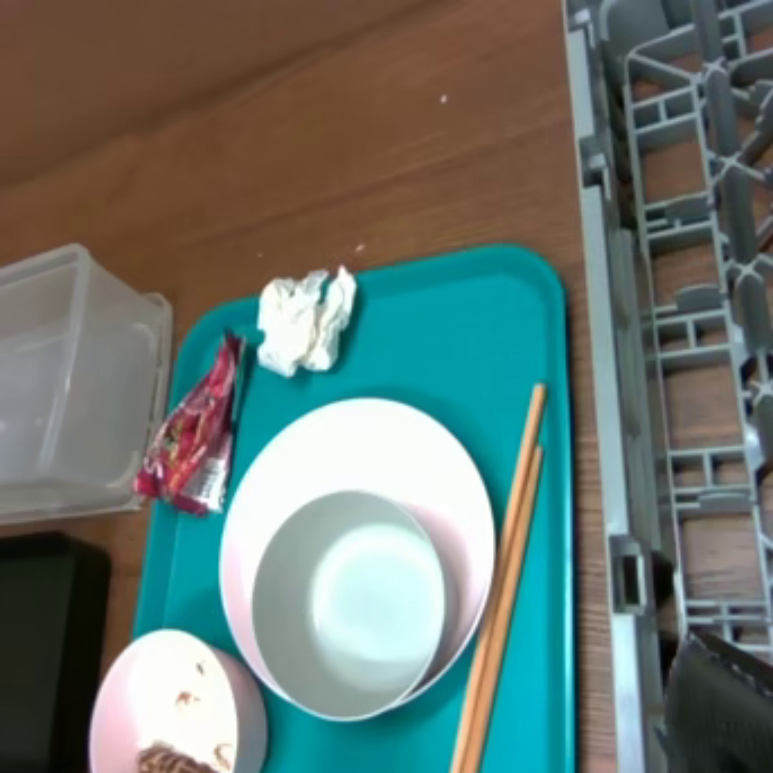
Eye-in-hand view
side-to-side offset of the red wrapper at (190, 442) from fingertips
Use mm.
90 mm to the left
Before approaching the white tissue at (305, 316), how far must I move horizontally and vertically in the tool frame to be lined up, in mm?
10 mm to the left and 80 mm down
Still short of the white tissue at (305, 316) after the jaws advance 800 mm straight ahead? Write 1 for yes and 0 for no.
0
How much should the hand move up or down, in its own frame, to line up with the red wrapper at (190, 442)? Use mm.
168 mm down
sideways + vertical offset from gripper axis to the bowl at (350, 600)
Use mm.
19 mm to the right and 220 mm down
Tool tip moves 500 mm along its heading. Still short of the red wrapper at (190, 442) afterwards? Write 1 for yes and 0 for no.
0
